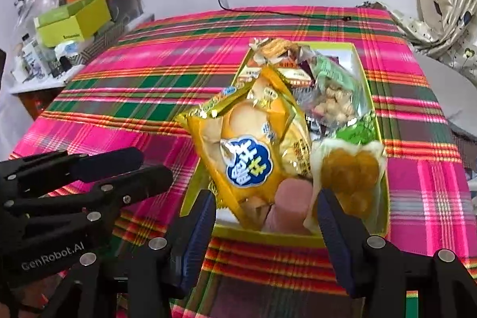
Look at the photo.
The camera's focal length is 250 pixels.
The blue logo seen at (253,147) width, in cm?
roughly 3.4 centimeters
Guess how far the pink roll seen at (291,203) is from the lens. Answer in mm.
roughly 159 millimeters
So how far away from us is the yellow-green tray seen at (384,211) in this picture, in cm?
roughly 15.4 centimeters
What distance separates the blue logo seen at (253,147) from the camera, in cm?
roughly 17.1 centimeters
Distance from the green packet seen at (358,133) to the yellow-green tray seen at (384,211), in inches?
roughly 2.6 inches
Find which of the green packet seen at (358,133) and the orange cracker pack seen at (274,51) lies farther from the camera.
the orange cracker pack
